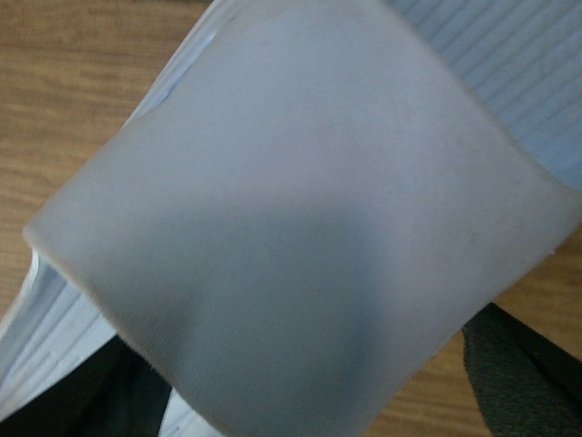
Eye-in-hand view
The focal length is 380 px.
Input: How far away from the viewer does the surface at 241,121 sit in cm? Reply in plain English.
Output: About 7.9 cm from the camera.
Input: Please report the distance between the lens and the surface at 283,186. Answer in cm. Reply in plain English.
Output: Somewhere near 7.5 cm.
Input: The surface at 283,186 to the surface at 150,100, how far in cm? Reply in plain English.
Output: My estimate is 6.7 cm.
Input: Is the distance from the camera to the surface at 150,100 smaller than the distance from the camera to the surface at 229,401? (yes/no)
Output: No
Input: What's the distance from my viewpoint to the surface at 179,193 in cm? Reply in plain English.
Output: 7.4 cm, roughly.
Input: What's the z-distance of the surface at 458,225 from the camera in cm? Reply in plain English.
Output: The surface at 458,225 sits about 7.8 cm away.
